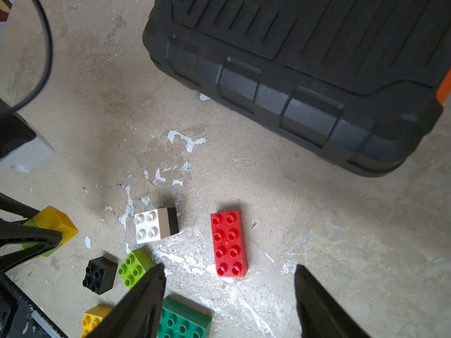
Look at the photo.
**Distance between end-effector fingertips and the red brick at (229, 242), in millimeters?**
around 114 millimeters

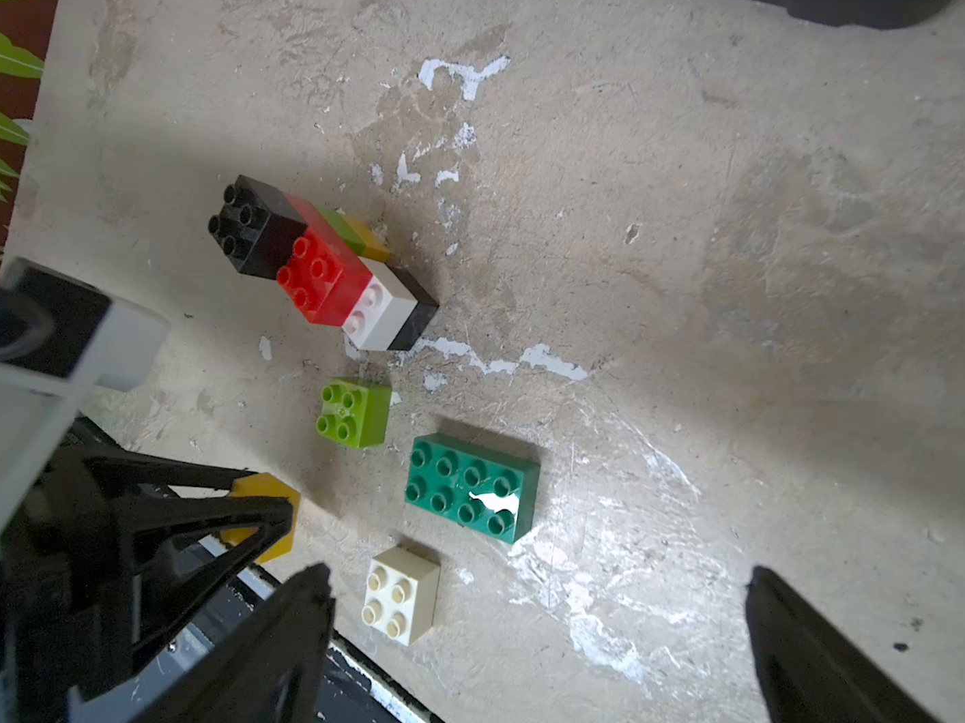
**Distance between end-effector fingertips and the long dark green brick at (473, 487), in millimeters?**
around 123 millimeters

